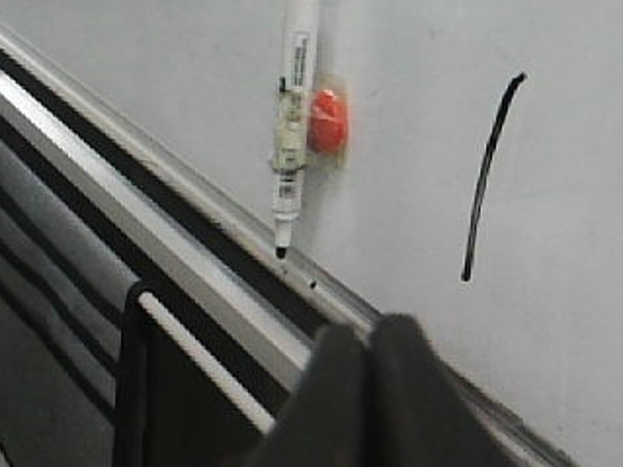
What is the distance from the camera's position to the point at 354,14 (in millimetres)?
401

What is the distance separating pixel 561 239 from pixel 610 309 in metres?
0.029

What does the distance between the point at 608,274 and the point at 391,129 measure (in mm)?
117

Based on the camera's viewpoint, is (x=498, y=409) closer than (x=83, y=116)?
Yes

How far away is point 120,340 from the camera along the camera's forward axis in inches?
25.89

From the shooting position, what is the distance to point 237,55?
1.585 feet

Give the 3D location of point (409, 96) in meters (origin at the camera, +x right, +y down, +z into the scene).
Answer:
(0.039, -0.055, 0.381)

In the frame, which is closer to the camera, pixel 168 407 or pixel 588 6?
pixel 588 6

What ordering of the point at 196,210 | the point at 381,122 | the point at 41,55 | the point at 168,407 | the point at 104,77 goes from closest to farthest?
the point at 381,122 < the point at 196,210 < the point at 104,77 < the point at 168,407 < the point at 41,55

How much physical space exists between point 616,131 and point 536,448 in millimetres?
127

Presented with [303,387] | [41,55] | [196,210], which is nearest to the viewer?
[303,387]

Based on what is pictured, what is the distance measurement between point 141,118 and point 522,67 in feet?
1.027

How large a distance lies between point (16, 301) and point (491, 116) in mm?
571

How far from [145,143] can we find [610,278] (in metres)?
0.342

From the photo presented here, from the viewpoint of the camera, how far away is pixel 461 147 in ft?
1.189

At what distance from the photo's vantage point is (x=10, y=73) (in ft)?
2.570

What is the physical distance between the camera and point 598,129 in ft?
1.011

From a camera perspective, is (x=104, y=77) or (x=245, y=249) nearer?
(x=245, y=249)

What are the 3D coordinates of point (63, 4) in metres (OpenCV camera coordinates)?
(-0.170, -0.157, 0.658)

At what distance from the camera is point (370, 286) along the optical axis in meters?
0.427

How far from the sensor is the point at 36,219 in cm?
75.5

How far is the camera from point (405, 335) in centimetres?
10.7

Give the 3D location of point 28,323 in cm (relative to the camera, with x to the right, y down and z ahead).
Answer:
(-22.8, 7.1, 80.5)
